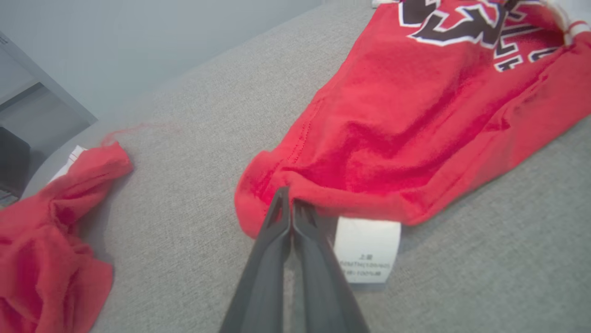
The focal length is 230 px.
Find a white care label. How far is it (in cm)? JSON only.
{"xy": [368, 237], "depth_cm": 9.9}
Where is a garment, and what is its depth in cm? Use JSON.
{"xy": [456, 89], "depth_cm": 13.8}
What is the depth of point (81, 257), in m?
0.141
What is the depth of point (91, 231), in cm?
17.9
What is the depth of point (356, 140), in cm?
12.7
